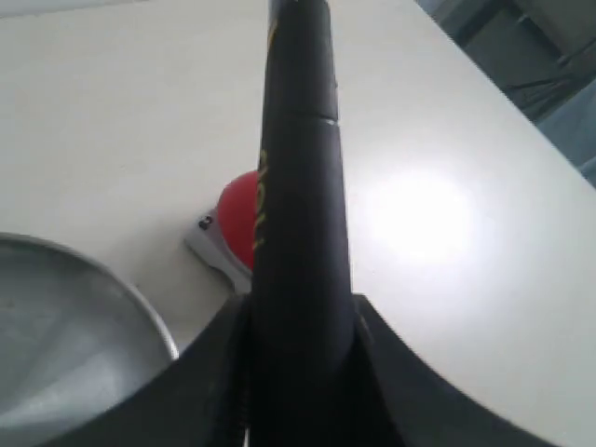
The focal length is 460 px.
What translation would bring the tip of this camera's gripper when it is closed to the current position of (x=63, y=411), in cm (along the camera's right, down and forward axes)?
(-12.3, 7.7, 12.2)

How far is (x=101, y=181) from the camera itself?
324 mm

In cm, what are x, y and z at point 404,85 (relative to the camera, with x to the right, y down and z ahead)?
(14.7, -15.9, 62.2)

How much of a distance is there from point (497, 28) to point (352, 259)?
3.097 meters

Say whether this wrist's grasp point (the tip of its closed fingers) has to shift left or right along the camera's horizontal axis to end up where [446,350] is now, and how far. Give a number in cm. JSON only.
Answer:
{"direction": "right", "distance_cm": 12.7}

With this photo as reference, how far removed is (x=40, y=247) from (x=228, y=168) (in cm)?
15.9

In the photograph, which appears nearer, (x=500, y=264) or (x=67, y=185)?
(x=67, y=185)

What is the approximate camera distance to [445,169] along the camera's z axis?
1.826ft

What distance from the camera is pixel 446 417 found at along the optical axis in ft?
0.215

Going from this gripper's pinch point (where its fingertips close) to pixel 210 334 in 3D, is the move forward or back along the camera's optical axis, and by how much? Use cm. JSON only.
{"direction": "back", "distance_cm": 2.8}

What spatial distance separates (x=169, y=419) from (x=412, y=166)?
49.1 centimetres

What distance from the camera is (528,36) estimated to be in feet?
10.446

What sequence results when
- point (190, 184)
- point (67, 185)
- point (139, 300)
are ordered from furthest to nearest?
point (190, 184) → point (67, 185) → point (139, 300)

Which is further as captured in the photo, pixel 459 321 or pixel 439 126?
pixel 439 126

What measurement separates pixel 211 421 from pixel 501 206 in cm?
57.5

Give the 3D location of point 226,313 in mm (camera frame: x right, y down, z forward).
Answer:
(-15, 24, 101)

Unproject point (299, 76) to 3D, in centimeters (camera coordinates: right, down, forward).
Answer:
(0.1, -3.2, 11.6)

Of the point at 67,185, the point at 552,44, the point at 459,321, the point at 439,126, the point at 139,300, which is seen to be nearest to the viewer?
the point at 139,300

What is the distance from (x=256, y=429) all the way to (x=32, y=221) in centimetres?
25.5

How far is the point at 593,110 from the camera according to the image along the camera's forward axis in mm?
1797

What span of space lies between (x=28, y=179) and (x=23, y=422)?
0.149m

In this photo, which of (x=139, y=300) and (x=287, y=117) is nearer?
(x=287, y=117)

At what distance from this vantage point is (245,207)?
29.8 centimetres

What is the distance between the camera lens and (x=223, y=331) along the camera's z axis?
9.3 centimetres

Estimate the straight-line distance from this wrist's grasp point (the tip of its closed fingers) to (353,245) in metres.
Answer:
0.295

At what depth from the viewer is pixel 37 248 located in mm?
268

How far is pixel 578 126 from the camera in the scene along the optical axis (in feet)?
5.984
